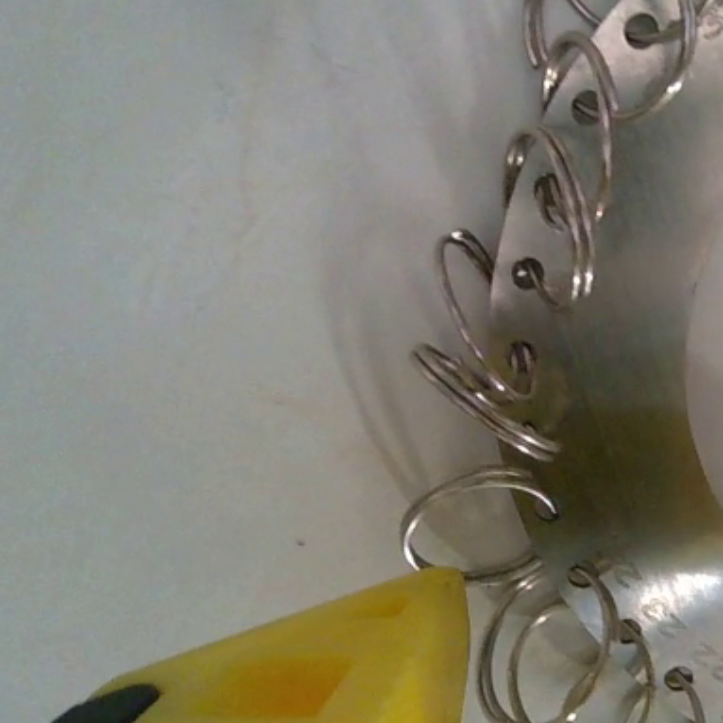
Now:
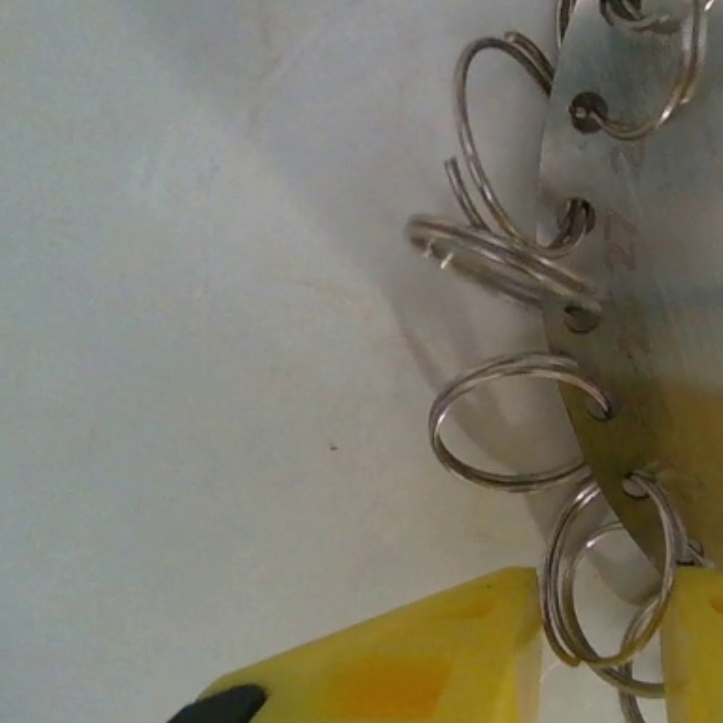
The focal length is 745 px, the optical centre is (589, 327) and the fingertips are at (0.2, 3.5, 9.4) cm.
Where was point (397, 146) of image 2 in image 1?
[359, 296]
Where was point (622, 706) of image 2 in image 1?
out of view
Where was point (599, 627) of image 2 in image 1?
[543, 697]
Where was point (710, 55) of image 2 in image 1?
[616, 234]
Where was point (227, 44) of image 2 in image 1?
[212, 203]
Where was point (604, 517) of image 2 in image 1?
[546, 600]
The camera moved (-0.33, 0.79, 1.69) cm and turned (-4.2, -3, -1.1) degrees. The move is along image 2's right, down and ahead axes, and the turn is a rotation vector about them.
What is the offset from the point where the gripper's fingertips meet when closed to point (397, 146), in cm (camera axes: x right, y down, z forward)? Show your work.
Same point in image 1: (359, 296)
Lens distortion: small
Without the rotation = (359, 296) rotated by (4.2, 3, 1.1) degrees = (401, 238)
Disparity in y = 238 − 146 = 92 px
Pixels from centre = 238 − 327 = -89 px
Depth = (focal length × move down − pixels from centre × move ahead) ÷ disparity = (745 × 0.79 − (-89) × 1.69) ÷ 92 = (588.55 − (-150.41)) ÷ 92 = 738.96 ÷ 92 = 8.0 cm
Right of the camera = (x − centre x) × depth ÷ focal length = (397 − 589) × 8.0 ÷ 745 = -2.1 cm
Down from the camera = (y − centre y) × depth ÷ focal length = (146 − 327) × 8.0 ÷ 745 = -1.9 cm
From the fingertips = (right, down, depth) − fingertips = (-2.1, -1.9, 8.0) − (0.2, 3.5, 9.4) = (-2.3, -5.4, -1.4) cm
If I closed now, would that point be between the fingertips? no
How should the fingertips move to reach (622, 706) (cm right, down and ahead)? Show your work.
Same point in image 1: out of view, so can't triangulate
Depth ≈ 11.1 cm
Right of the camera = (x − centre x) × depth ÷ focal length = (622 − 589) × 11.1 ÷ 745 = 0.5 cm
Down from the camera = (y − centre y) × depth ÷ focal length = (706 − 327) × 11.1 ÷ 745 = 5.6 cm
From the fingertips = (right, down, depth) − fingertips = (0.5, 5.6, 11.1) − (0.2, 3.5, 9.4) = (0.3, 2.1, 1.7) cm
If I closed now, would that point be between the fingertips? no
